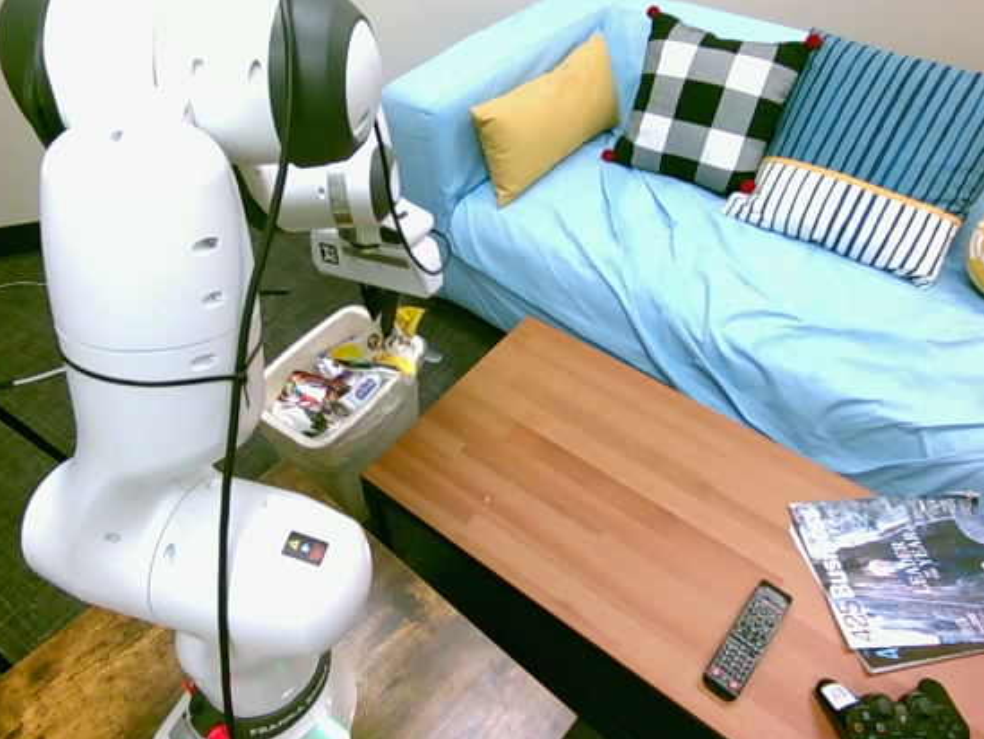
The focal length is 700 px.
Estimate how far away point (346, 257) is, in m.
0.990
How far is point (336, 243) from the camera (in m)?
0.989
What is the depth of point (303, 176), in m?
0.787
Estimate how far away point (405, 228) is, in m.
0.903
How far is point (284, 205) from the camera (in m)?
0.792
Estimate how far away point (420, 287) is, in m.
0.950
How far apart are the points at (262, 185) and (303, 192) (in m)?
0.060
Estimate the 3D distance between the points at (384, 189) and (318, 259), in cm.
25.9
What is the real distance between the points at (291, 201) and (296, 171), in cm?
3.4
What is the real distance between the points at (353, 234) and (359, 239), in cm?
1.0
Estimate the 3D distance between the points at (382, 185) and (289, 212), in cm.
11.1
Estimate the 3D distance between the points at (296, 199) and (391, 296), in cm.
25.5
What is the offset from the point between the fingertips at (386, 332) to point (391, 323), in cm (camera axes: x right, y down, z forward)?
1.0, -1.3, -1.5
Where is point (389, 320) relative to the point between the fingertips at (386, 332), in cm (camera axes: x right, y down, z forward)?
0.8, -1.8, -2.5
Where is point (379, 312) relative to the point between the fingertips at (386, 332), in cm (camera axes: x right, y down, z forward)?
-0.7, -2.8, -2.8
